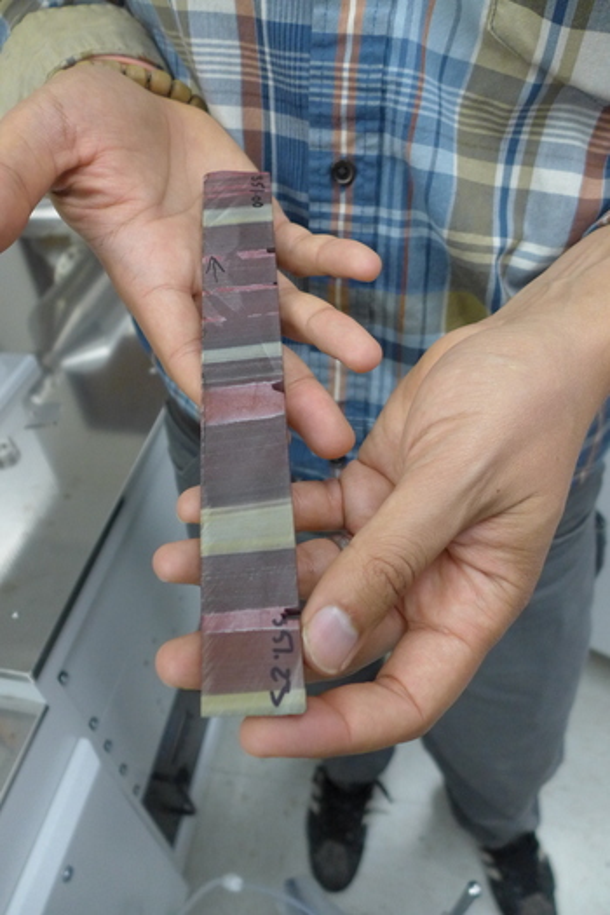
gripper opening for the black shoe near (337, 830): 9cm
